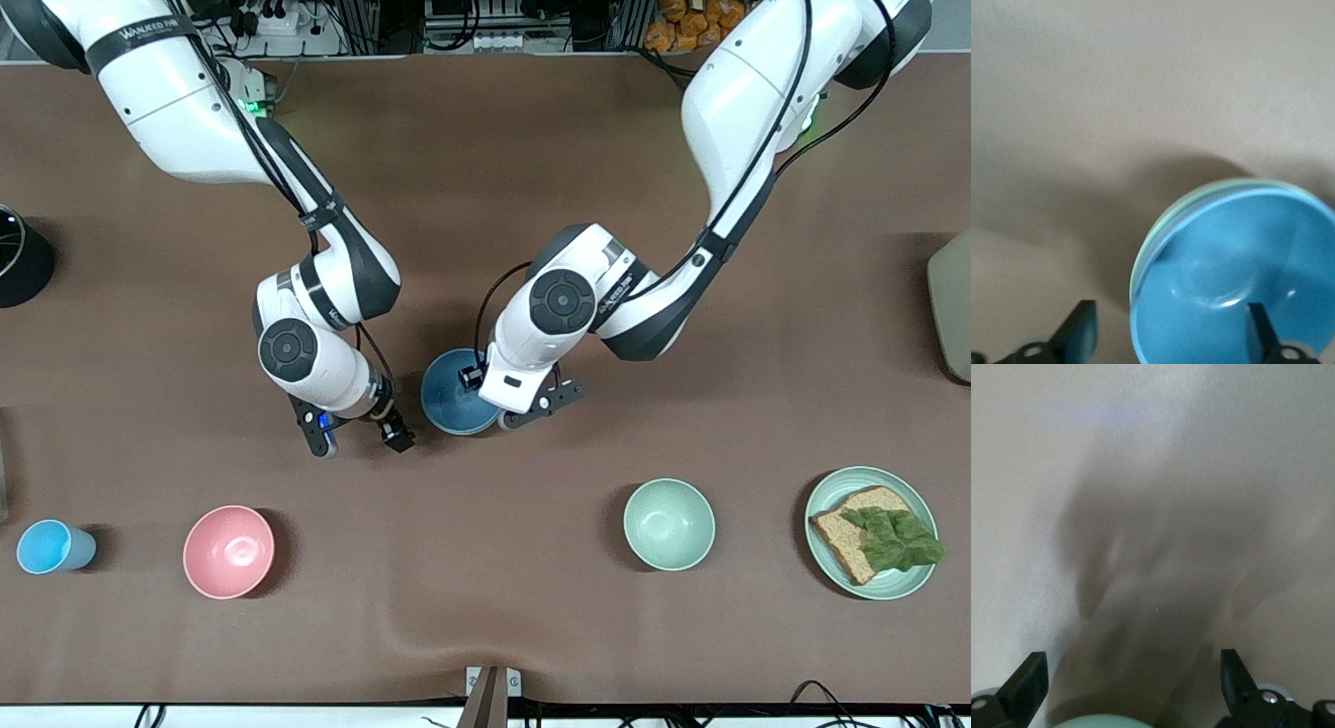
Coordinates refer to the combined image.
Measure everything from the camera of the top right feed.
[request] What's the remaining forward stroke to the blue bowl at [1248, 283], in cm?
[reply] 7.7
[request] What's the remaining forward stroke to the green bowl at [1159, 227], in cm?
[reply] 1.1
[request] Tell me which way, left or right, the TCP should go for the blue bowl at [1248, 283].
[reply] right
